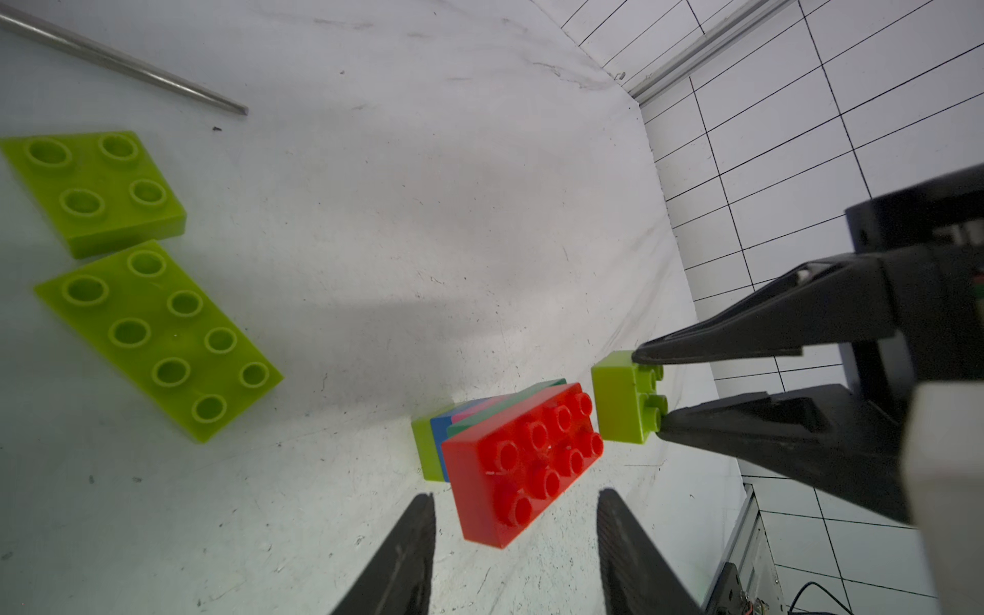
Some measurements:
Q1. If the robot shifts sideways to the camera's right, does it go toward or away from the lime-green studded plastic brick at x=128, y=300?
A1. away from

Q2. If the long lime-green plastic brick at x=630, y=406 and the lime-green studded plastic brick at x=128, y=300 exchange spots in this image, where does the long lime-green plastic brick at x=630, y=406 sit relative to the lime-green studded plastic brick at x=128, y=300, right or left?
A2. left

